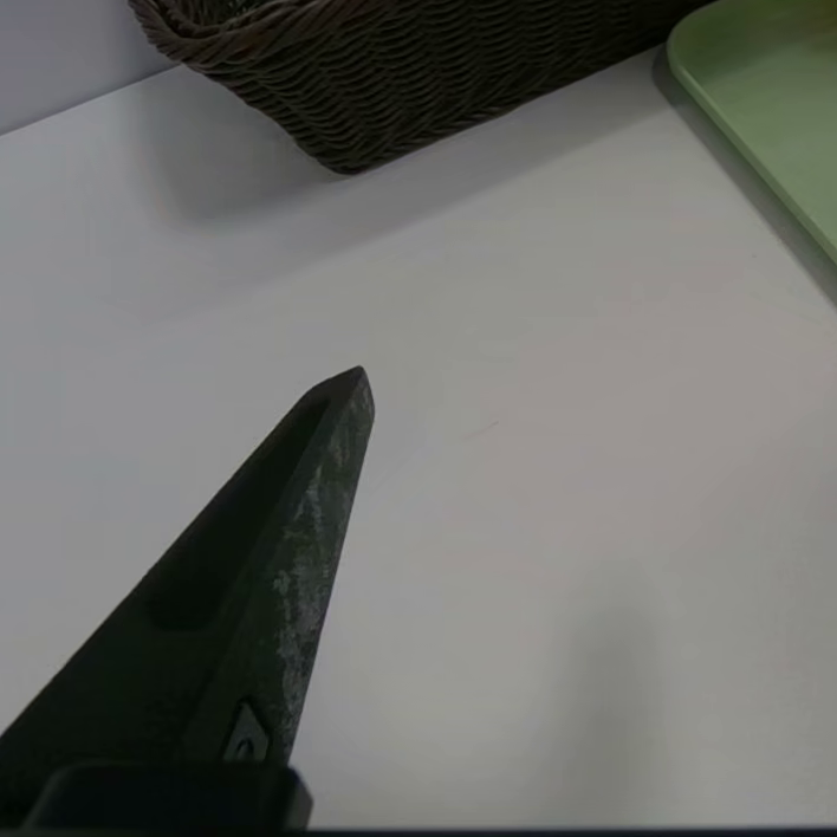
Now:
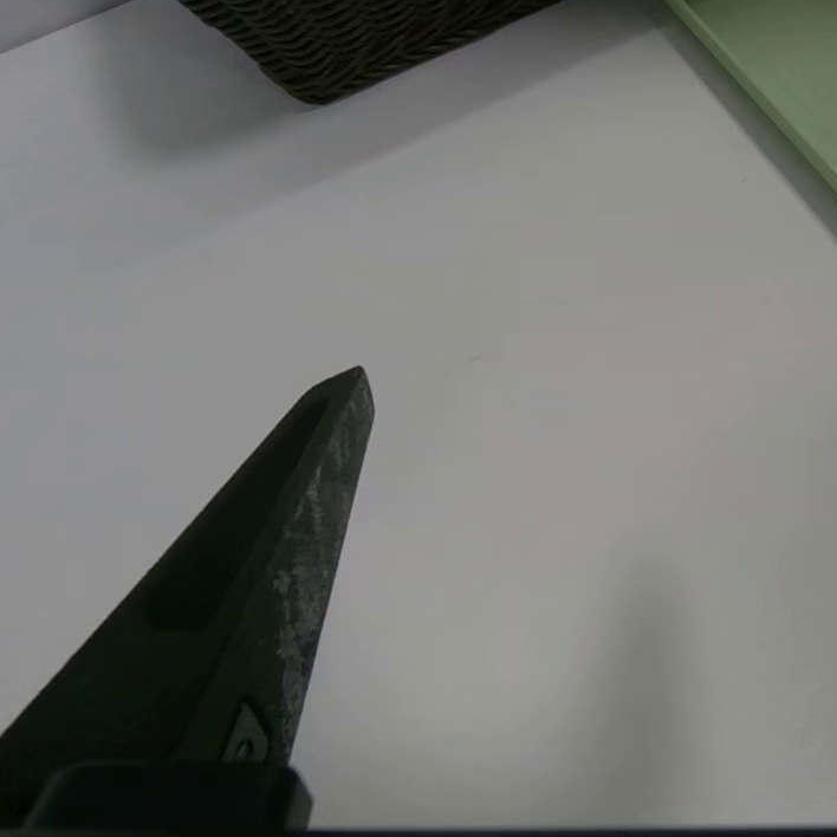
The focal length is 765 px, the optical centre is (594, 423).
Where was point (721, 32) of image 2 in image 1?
[731, 113]
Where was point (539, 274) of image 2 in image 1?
[558, 344]
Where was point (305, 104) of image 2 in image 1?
[336, 174]
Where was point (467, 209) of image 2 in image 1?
[489, 279]
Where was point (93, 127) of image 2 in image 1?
[134, 191]
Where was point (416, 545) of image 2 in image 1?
[439, 606]
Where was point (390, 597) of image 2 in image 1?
[414, 657]
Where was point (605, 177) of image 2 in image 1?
[621, 251]
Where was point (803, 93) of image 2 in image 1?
[809, 174]
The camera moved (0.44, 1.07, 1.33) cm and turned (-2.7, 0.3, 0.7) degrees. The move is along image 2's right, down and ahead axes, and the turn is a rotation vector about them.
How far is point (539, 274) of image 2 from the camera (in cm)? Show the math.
Match in image 1: (558, 344)
Lens distortion: small
Without the rotation = (558, 344) rotated by (2.7, -0.3, -0.7) degrees = (553, 308)
Disparity in y = 308 - 274 = 34 px
Pixels from centre = 308 - 423 = -115 px
Depth = (focal length * move down - pixels from centre * move ahead) / disparity = (765 * 1.07 - (-115) * 1.33) / 34 = (818.55 - (-152.95)) / 34 = 971.5 / 34 = 28.6 cm
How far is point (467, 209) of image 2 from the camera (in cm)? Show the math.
Match in image 1: (489, 279)
Lens distortion: small
Without the rotation = (489, 279) rotated by (2.7, -0.3, -0.7) degrees = (482, 243)
Disparity in y = 243 - 209 = 34 px
Pixels from centre = 243 - 423 = -180 px
Depth = (focal length * move down - pixels from centre * move ahead) / disparity = (765 * 1.07 - (-180) * 1.33) / 34 = (818.55 - (-239.4)) / 34 = 1057.95 / 34 = 31.1 cm
